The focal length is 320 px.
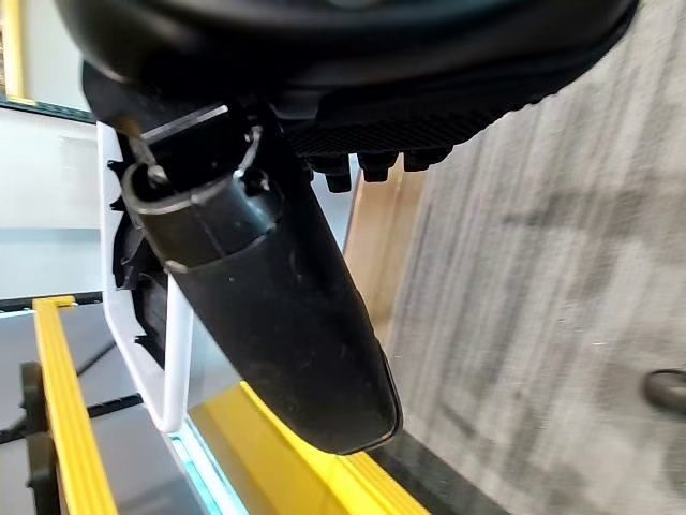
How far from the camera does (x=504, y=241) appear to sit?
0.57 meters

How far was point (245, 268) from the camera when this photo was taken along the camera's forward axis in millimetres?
52

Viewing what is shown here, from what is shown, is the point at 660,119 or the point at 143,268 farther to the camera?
the point at 143,268

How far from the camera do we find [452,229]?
0.64m

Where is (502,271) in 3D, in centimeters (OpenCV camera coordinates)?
(29.0, 0.2, 57.7)

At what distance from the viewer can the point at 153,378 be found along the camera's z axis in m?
0.51

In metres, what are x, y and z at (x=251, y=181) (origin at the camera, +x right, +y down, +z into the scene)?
(-0.014, -0.013, 0.048)

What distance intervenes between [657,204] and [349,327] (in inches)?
22.60

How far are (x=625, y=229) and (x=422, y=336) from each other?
387 millimetres

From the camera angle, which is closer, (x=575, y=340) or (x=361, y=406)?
(x=361, y=406)

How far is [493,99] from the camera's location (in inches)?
2.20

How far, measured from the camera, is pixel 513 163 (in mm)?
555

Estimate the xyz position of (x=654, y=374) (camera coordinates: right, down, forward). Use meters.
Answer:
(0.435, 0.144, 0.439)

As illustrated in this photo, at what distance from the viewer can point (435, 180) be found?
65.6 centimetres

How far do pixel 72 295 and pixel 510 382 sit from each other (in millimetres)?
1236

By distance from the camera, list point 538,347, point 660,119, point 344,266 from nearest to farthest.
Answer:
1. point 344,266
2. point 660,119
3. point 538,347

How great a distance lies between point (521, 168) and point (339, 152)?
0.58m

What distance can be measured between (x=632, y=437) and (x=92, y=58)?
0.67 m

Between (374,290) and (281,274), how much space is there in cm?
63.2

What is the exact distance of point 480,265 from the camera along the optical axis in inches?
23.69

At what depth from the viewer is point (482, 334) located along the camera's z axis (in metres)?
0.60

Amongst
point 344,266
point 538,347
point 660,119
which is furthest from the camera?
point 538,347

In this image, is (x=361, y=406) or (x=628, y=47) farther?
(x=628, y=47)
